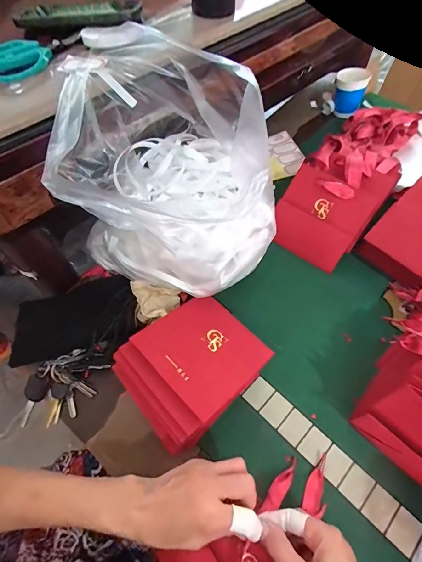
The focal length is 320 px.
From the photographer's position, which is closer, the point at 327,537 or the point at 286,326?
the point at 327,537

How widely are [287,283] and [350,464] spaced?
26.0 centimetres

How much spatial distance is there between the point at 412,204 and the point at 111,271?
1.626ft

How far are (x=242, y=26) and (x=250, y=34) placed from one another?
16 mm

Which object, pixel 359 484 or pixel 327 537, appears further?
pixel 359 484

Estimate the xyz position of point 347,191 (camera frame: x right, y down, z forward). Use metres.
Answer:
(0.219, -0.144, 0.508)

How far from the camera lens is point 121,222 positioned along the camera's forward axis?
0.338 m

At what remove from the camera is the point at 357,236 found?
0.521 meters

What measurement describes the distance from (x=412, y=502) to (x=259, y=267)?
0.350 meters

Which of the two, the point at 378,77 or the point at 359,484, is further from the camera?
the point at 378,77

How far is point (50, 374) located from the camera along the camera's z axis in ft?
1.496

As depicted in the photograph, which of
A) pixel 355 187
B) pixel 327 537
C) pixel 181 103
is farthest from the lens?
pixel 355 187

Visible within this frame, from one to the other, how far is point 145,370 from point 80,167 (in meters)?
0.253

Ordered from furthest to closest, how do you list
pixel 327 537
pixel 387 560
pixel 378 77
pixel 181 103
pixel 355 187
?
pixel 378 77, pixel 355 187, pixel 181 103, pixel 387 560, pixel 327 537

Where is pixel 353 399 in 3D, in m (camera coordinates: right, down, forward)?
(0.196, 0.163, 0.436)

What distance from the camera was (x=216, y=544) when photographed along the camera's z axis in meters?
0.335

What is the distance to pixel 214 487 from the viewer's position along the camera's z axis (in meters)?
0.296

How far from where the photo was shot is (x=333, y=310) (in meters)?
0.506

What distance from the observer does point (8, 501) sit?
11.75 inches

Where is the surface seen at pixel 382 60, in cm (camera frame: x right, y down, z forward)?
(57.3, -73.6, 105.9)

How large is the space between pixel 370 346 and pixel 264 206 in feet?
0.869

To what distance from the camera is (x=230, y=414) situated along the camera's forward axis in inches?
16.87

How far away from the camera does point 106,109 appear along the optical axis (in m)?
0.378
